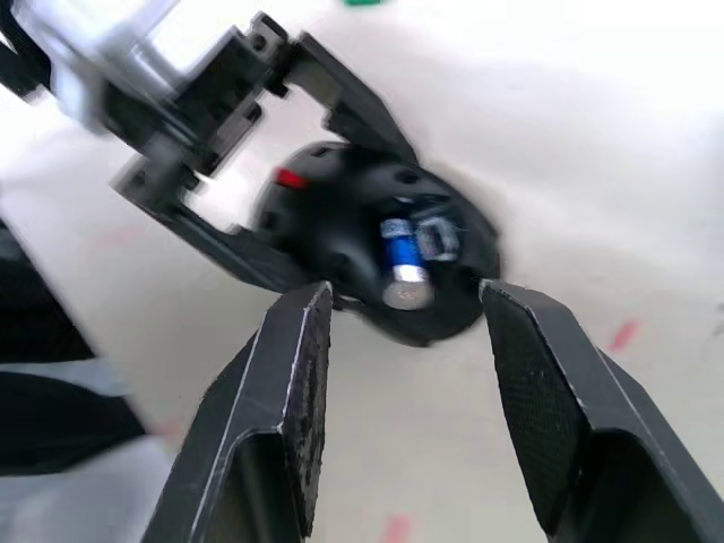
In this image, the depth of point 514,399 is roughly 8cm.
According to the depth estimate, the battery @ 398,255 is 15cm from the camera.
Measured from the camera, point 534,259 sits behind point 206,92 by 3cm.
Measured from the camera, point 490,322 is 10cm away.
